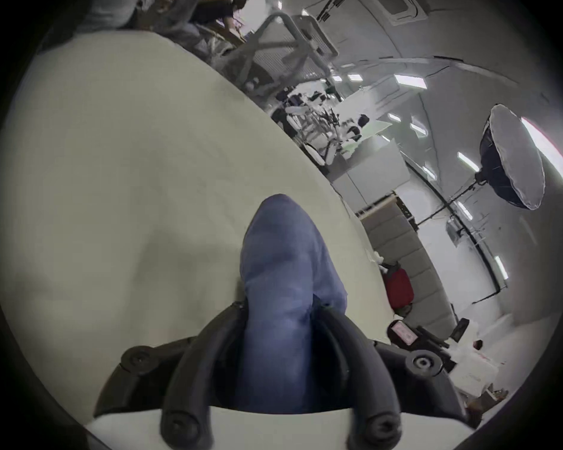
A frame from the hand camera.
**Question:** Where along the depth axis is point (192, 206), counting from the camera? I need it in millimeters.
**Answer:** 169 millimeters.

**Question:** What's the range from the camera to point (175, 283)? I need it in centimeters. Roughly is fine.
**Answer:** 12 centimeters.

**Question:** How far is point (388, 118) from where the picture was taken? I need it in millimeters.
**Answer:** 5234 millimeters.

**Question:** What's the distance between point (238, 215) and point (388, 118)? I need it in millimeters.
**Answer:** 8066 millimeters.

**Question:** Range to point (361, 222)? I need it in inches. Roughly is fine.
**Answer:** 53 inches.

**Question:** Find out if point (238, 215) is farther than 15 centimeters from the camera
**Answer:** Yes.

